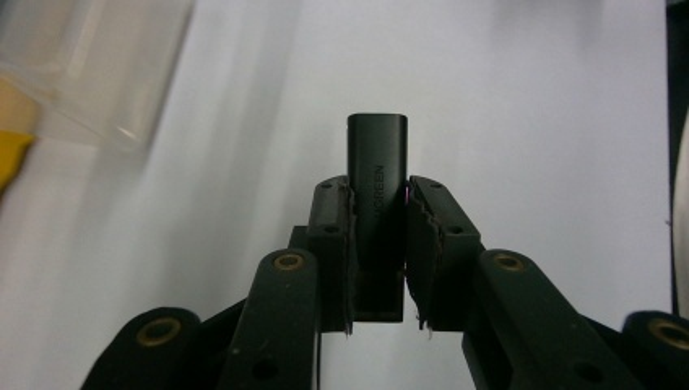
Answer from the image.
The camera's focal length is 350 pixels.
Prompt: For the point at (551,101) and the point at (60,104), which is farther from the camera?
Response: The point at (551,101).

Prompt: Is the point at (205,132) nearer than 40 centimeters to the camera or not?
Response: Yes.

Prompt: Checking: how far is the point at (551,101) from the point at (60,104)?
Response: About 24 centimeters.

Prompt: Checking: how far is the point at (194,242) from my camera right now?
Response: About 19 centimeters.

